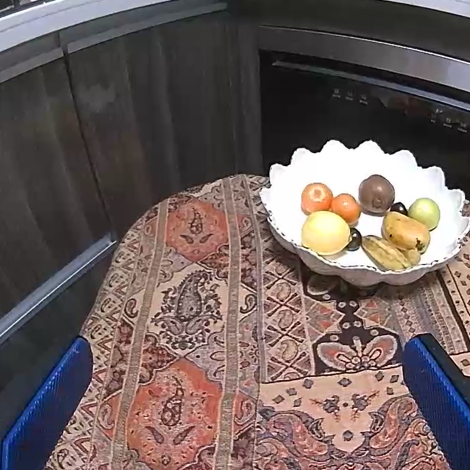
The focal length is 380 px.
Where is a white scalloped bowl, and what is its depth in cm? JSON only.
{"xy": [342, 167], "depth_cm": 58.9}
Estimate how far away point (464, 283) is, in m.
0.438
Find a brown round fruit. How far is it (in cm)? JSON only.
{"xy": [376, 195], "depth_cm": 51.7}
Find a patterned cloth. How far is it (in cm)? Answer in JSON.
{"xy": [246, 453], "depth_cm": 29.8}
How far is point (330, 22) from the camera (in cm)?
59.4
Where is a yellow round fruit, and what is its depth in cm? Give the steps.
Location: (325, 231)
Edges: (304, 221), (346, 244)
Apparent size = √((346 - 304)² + (244 - 221)²) = 48 px
Physical size ≈ 6.0 cm
Distance from the camera = focal length × physical size / apparent size = 380 × 6.0 / 48 = 47.5 cm
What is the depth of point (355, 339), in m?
0.392
